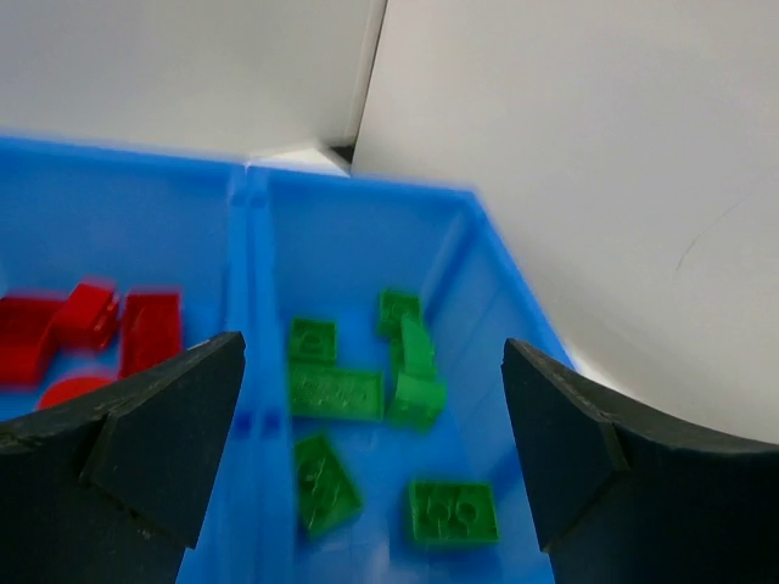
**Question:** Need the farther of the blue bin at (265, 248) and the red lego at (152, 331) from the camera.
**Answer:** The red lego.

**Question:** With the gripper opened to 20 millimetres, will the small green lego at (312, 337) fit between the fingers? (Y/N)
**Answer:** N.

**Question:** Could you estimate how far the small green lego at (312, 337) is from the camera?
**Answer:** Roughly 31.1 centimetres.

